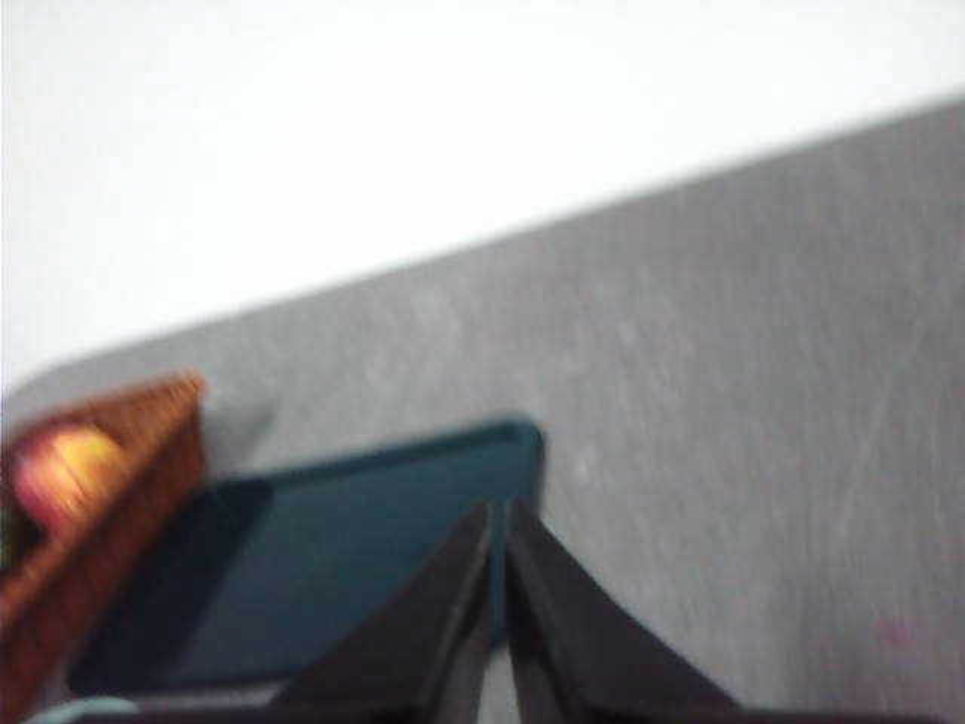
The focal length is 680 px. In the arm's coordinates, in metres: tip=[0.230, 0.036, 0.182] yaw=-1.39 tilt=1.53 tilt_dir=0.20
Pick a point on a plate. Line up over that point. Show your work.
Plate: at (302, 575)
Spot straight below the gripper: below the picture
Offset right in the picture: about -0.167 m
Offset up in the picture: about 0.195 m
Picture right, in the arm's axes = (cos(yaw), sin(yaw)) = (cos(-1.39), sin(-1.39)) = (0.180, -0.984)
Picture up, in the arm's axes = (-sin(yaw), cos(yaw)) = (0.984, 0.180)
Move = offset right * picture right + offset up * picture up = -0.167 * (0.180, -0.984) + 0.195 * (0.984, 0.180) = (0.162, 0.199) m
Goal = tip + move = (0.230, 0.036) + (0.162, 0.199) = (0.392, 0.235) m
Distance to move = sqrt(0.162^2 + 0.199^2) = 0.257 m
Lined up to begin with (within 0.02 m)? 0.257 >= 0.02, so no
